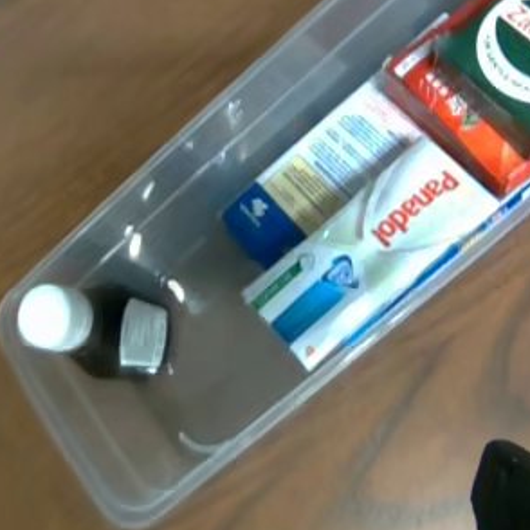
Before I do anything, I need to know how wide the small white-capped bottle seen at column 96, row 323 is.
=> 1.7 in
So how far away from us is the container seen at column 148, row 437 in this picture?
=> 14.1 in
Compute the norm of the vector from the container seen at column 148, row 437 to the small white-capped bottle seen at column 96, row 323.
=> 4.2 in
